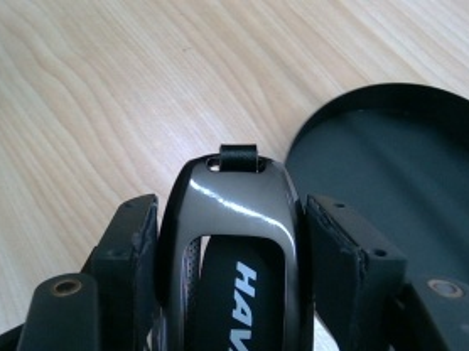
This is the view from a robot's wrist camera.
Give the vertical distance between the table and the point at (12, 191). 0.0 cm
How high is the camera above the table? 23.2 cm
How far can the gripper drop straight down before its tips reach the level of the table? 12.3 cm
